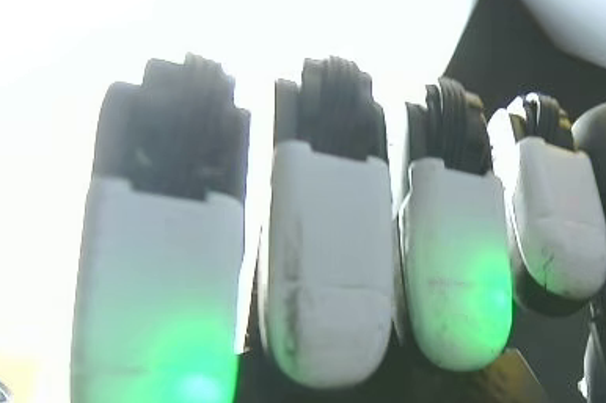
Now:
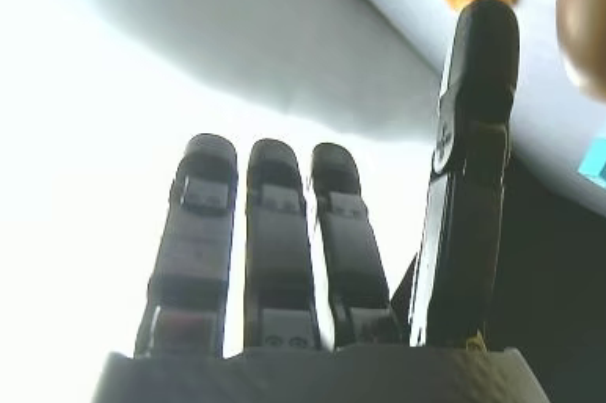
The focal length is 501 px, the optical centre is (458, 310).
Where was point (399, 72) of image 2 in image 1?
out of view
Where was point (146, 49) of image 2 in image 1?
out of view
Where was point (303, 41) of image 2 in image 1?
out of view
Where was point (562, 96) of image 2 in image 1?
out of view
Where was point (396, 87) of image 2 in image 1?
out of view
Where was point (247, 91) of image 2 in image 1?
out of view
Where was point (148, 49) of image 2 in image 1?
out of view
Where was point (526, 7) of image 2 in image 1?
out of view
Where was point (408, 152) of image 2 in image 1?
out of view
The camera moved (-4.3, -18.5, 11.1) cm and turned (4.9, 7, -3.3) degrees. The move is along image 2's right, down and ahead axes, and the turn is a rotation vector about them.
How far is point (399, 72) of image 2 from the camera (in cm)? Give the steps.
Same point in image 1: out of view, so can't triangulate
Estimated depth ≈ 38.5 cm
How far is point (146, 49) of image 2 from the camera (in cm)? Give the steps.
Same point in image 1: out of view, so can't triangulate
Estimated depth ≈ 25.6 cm
